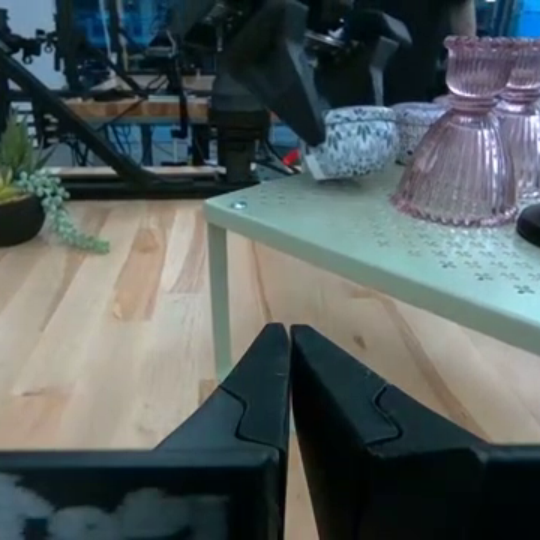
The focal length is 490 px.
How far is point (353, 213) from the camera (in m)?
0.272
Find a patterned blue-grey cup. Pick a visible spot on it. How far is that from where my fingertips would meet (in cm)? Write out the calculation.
Where the fingertips would meet: at (300, 354), depth ≈ 10.9 cm
Patterned blue-grey cup: at (354, 152), depth ≈ 28.7 cm
Ahead = object depth − fingertip depth = 28.7 − 10.9 = 17.8 cm
Right of the fingertips ≈ 4.9 cm
Down from the fingertips ≈ -8.8 cm
Straight-line distance = √(ahead² + right² + down²) = √(17.8² + 4.9² + (-8.8)²) = 20.5 cm
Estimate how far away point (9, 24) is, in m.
1.901
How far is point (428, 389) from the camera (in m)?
0.347
